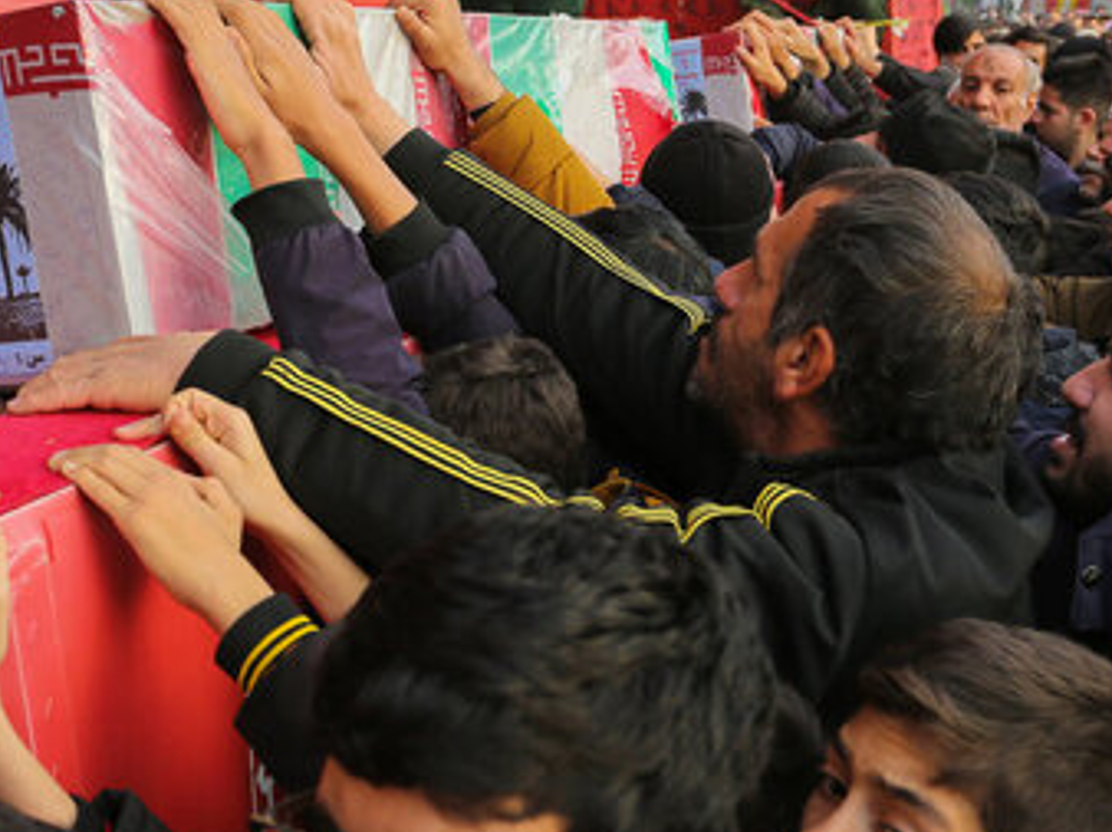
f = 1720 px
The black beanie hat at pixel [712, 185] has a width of 0.23 m.
